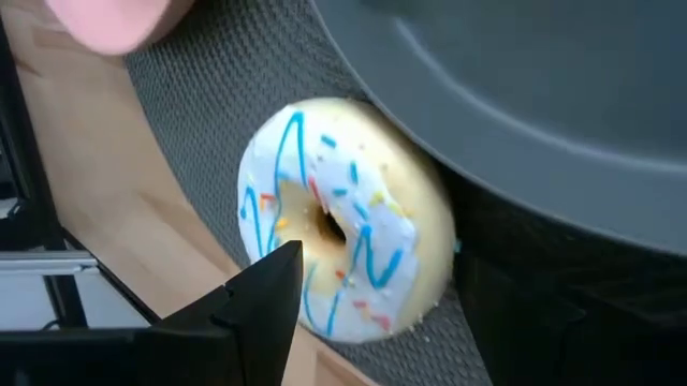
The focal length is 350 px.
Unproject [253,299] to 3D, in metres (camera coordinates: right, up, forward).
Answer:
(-0.018, -0.020, 0.067)

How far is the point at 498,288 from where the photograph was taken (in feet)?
0.258

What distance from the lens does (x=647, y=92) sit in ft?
0.252

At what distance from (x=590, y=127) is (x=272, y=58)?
11.0 centimetres

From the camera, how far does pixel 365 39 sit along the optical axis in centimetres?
10.0

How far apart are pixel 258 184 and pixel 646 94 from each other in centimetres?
10.9

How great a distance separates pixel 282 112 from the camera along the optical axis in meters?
0.109

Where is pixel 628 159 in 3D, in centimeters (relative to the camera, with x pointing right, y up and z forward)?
(6.4, 0.8, 7.9)

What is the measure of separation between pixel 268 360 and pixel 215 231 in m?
0.141

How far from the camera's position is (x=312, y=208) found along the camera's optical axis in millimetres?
115

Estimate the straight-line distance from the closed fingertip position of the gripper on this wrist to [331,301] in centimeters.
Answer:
2.4

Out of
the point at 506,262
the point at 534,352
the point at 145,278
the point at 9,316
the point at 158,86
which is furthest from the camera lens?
the point at 9,316

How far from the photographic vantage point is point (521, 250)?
104 millimetres

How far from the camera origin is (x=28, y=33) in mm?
304

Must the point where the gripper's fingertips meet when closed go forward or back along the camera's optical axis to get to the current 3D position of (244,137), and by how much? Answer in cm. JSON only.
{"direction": "forward", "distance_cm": 5.2}

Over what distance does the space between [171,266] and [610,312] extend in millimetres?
273

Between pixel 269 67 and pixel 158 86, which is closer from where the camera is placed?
pixel 269 67

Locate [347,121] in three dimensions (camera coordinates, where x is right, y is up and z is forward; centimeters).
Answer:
(0.0, 2.0, 9.6)

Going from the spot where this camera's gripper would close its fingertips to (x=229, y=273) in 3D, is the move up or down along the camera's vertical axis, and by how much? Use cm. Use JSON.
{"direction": "down", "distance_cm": 3.0}

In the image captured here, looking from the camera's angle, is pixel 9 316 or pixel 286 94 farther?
pixel 9 316

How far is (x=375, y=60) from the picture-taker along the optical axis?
0.323 ft

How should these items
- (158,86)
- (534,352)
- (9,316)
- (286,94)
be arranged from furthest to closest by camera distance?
(9,316), (158,86), (286,94), (534,352)

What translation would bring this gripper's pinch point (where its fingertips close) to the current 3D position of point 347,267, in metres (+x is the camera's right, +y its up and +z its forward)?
(-0.011, -0.004, -0.001)

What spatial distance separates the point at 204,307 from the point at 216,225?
143mm

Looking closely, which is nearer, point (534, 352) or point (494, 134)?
point (534, 352)

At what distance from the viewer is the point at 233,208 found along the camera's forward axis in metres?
0.183

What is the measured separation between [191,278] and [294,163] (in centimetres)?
18.3
